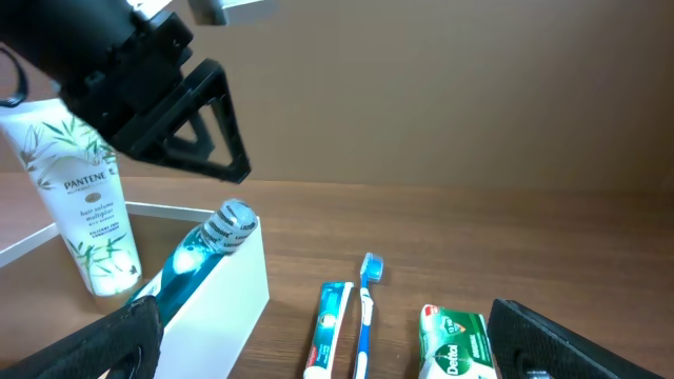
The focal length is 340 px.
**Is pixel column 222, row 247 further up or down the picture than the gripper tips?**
Pixel column 222, row 247 is further up in the picture.

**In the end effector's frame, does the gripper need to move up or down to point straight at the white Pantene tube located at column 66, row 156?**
It's down.

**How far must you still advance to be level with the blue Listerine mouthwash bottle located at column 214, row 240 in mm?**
Roughly 140 mm.

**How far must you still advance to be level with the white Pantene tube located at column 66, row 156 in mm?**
Roughly 195 mm.

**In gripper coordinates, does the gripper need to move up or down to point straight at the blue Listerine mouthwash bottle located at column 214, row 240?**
The gripper should go down.

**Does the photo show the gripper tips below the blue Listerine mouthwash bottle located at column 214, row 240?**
Yes.

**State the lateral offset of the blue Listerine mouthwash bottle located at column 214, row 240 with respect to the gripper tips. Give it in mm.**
89 mm to the left or so.

